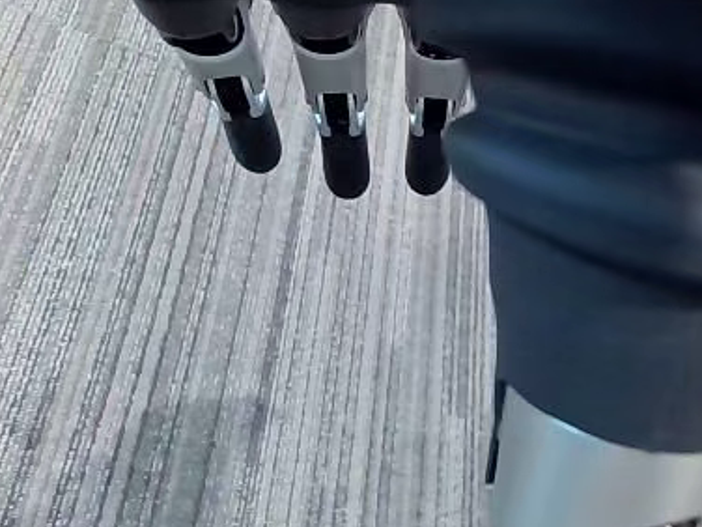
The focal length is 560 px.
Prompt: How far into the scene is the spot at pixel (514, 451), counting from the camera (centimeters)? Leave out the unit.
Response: 7.1

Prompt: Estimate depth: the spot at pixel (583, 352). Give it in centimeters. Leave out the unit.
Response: 5.7

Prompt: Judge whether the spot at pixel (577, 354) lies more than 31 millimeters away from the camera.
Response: yes

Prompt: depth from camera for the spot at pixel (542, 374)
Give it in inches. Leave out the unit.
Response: 2.5

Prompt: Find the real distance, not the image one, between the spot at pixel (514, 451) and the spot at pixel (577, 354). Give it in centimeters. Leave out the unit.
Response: 2.0

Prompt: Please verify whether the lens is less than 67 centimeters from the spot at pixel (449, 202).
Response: yes

